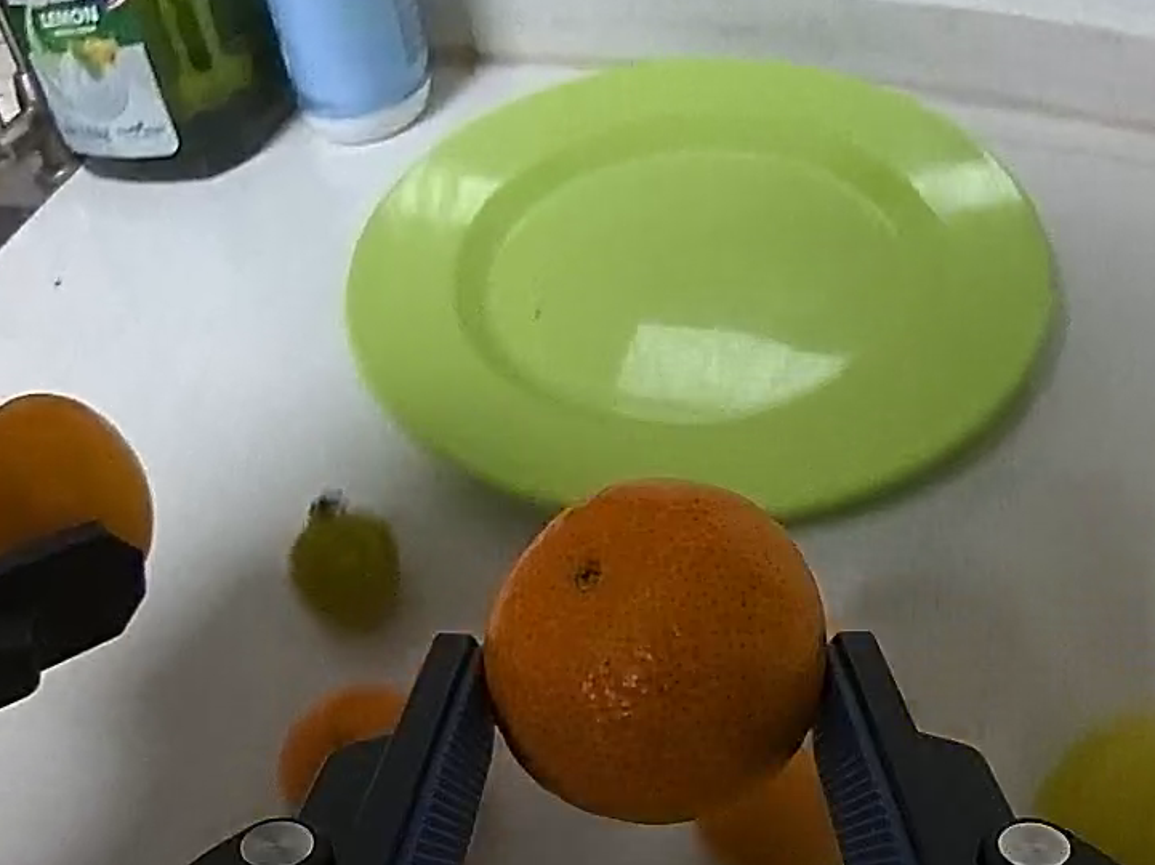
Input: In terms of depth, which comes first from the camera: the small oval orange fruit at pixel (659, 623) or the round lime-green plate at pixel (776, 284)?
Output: small oval orange fruit
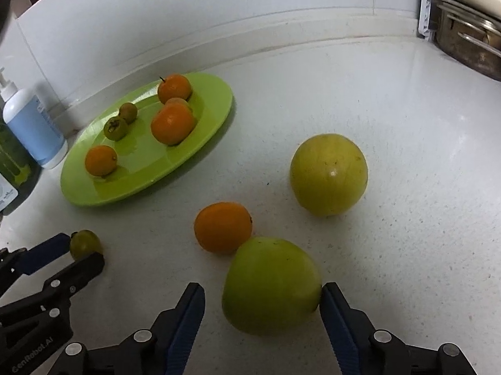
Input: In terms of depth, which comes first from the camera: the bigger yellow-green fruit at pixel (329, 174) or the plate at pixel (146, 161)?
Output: bigger yellow-green fruit
